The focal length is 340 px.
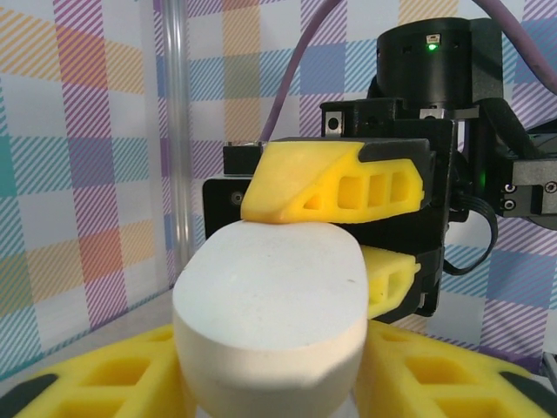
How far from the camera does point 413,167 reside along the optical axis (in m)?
0.116

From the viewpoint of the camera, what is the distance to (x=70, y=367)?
6.3cm

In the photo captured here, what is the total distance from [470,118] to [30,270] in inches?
24.54

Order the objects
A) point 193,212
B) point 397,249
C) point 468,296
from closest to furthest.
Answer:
point 397,249, point 468,296, point 193,212

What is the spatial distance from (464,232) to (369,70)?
33.0 centimetres

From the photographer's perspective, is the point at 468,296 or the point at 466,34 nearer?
the point at 466,34

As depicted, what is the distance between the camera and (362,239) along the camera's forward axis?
16.0 centimetres

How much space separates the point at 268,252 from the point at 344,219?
3.6 centimetres

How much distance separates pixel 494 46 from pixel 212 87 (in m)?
0.637

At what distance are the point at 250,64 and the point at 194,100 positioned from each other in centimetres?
16.0

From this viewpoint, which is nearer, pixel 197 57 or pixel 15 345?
pixel 15 345

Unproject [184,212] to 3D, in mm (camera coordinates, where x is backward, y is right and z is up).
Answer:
(-817, -212, -5)

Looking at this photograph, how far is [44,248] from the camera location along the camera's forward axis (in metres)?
0.555

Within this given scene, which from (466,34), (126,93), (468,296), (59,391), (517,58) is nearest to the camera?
(59,391)

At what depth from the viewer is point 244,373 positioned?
5.3 centimetres

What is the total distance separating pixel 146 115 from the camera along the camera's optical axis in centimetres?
72.7

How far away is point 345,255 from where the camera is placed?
75 mm

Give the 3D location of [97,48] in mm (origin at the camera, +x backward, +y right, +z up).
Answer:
(-608, -317, 290)

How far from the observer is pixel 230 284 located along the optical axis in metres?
0.064

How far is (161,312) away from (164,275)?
0.483ft

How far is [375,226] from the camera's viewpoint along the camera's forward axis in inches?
6.13

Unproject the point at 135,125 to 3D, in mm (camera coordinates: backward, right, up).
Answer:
(-703, -285, 174)

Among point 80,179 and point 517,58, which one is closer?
point 517,58
